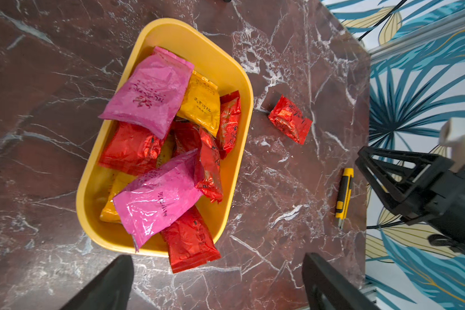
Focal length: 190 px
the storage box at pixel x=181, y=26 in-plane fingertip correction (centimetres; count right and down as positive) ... [-4.2, -11.1]
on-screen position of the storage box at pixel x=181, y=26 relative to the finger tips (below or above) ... above
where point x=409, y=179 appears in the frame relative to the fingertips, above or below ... above
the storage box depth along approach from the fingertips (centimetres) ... 20.3
